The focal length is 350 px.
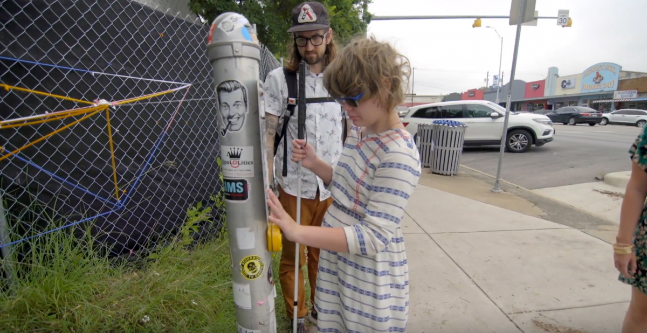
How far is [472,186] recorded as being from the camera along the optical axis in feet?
21.8

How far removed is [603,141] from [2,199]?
55.4 ft

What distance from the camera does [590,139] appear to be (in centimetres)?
1406

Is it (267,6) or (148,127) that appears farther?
(267,6)

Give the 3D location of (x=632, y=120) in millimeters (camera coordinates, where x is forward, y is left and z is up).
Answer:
(23500, -20891, 3114)

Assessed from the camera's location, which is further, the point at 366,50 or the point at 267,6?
the point at 267,6

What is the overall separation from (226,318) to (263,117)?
1.56 meters

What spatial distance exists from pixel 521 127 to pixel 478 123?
1350mm

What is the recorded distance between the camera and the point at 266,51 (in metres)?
4.15

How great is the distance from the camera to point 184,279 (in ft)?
7.67

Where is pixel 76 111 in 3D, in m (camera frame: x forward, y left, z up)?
(2.27, 1.61, 0.36)

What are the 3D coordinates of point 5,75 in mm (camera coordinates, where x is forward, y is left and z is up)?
(2004, 1834, 526)

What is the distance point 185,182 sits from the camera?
3062 mm

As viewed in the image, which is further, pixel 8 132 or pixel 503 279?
pixel 503 279

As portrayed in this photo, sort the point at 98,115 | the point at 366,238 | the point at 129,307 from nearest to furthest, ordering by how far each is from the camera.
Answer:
the point at 366,238, the point at 129,307, the point at 98,115

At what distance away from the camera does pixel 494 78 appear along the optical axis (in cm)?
5531

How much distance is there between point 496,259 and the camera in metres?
3.51

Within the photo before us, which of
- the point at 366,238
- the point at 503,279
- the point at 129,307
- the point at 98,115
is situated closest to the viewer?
the point at 366,238

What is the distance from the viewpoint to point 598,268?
3340 mm

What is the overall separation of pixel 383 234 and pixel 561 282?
2.82 meters

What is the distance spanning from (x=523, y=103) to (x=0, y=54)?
185ft

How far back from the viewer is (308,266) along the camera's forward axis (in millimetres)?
2383

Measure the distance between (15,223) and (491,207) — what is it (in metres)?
5.34
